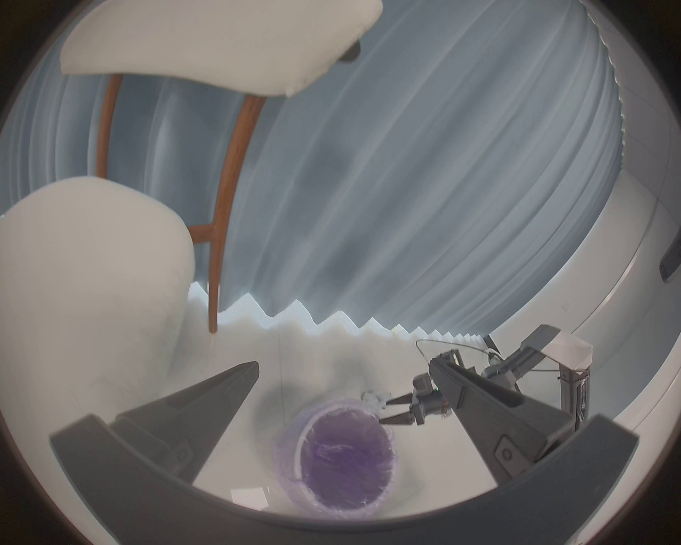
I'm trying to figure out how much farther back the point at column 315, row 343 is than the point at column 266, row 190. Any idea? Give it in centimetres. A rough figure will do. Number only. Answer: 31
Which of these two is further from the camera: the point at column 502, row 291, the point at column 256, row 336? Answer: point at column 502, row 291
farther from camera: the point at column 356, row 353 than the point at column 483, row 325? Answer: no
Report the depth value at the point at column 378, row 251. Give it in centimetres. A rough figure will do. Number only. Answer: 50
